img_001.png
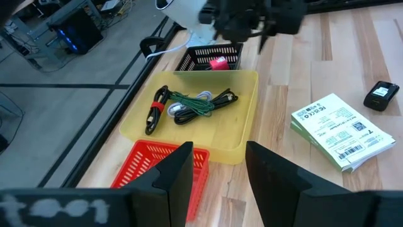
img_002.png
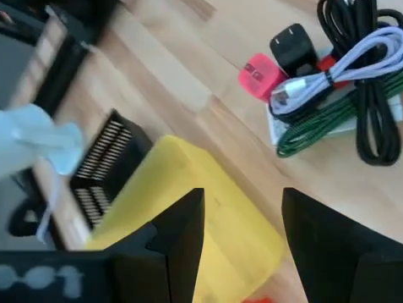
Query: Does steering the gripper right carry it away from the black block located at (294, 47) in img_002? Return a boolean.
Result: false
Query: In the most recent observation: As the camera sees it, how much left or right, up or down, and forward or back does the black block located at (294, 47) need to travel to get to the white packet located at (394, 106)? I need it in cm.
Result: right: 8.1 centimeters, then down: 5.1 centimeters, then back: 0.9 centimeters
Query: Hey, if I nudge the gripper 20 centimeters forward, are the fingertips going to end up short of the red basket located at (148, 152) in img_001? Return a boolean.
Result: true
